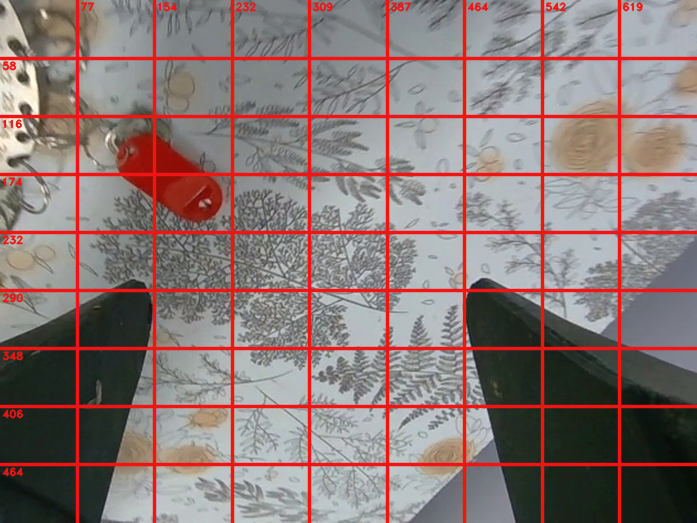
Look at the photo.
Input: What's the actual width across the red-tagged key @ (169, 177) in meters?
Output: 0.02m
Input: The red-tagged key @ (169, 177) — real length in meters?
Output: 0.05m
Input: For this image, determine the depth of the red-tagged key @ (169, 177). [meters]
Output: 0.23m
